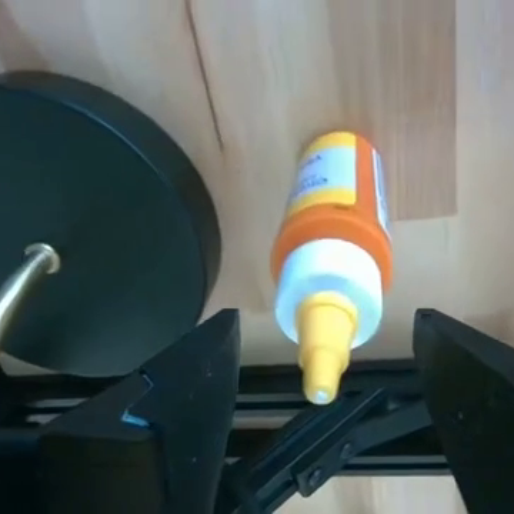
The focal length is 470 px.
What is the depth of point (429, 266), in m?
0.21
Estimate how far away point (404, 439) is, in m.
0.26
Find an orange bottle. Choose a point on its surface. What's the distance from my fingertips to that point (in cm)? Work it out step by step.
Where the fingertips would meet: at (338, 335), depth ≈ 10.9 cm
Orange bottle: at (331, 256), depth ≈ 11.6 cm
Ahead = object depth - fingertip depth = 11.6 - 10.9 = 0.7 cm
Right of the fingertips ≈ -0.1 cm
Down from the fingertips ≈ -1.8 cm
Total distance = √(ahead² + right² + down²) = √(0.7² + (-0.1)² + (-1.8)²) = 1.9 cm
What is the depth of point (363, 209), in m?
0.13
